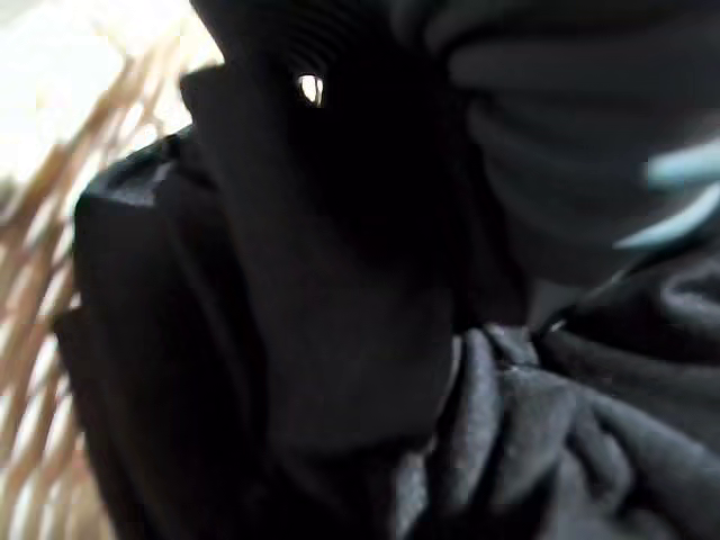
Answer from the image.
Input: How far away from the viewer does the point at (280, 179) sit?
(a) 40 mm
(b) 24 mm
(c) 67 mm
Output: c
Input: Between the point at (579, 218) and the point at (321, 86), how far is it?
(a) 59 mm
(b) 40 mm
Output: a
Input: Need depth of the point at (122, 215) from the camera.
(a) 103 mm
(b) 67 mm
(c) 160 mm
Output: a
Input: How far back from the lens is the point at (321, 86)?
(a) 161 mm
(b) 77 mm
Output: b
Input: What's the camera depth reading for the point at (493, 179)?
(a) 39 mm
(b) 24 mm
(c) 65 mm
Output: c
